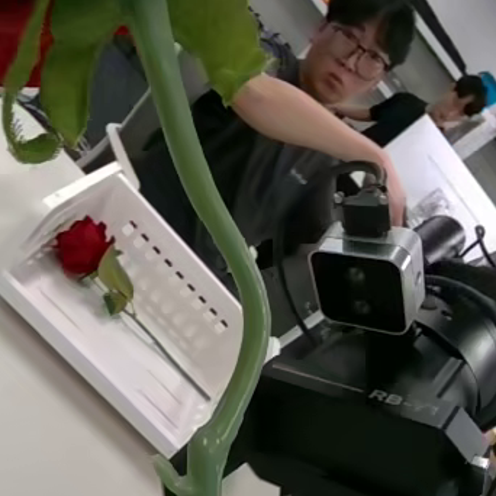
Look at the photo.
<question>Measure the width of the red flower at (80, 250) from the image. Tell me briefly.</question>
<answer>About 6.8 cm across.</answer>
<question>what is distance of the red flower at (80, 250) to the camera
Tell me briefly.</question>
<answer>Close to 71.7 cm.</answer>
